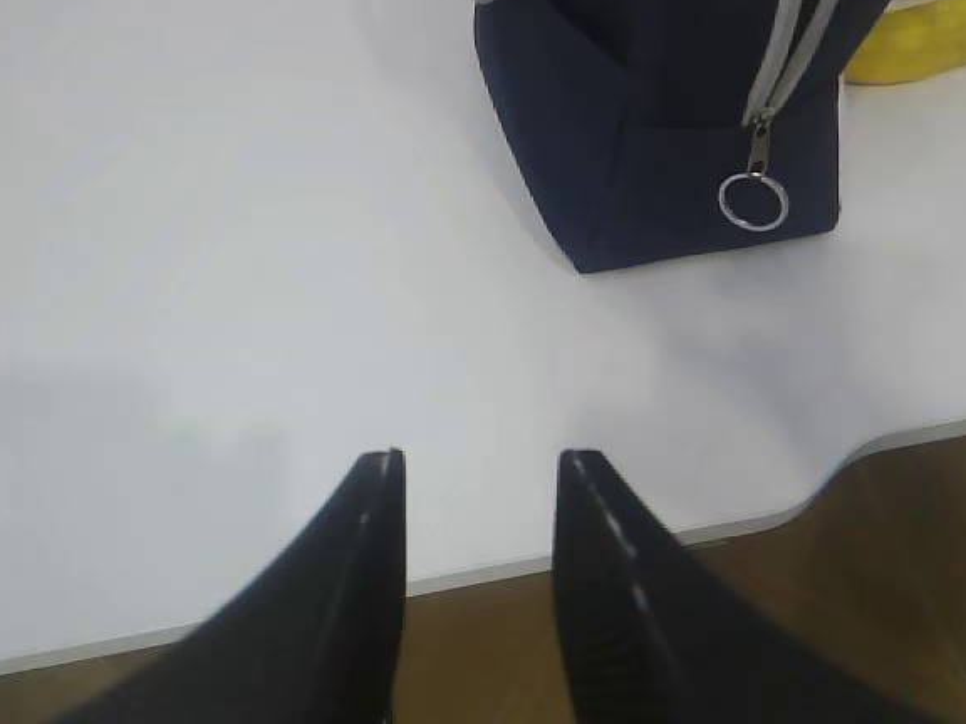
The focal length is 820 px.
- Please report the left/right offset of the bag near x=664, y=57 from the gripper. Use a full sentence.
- Seen from the wrist camera, the bag near x=664, y=57 is offset from the fingertips by 7.2 cm right.
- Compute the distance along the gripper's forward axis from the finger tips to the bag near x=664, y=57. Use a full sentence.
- Along where the gripper points, the separation between its tips and the bag near x=664, y=57 is 23.0 cm.
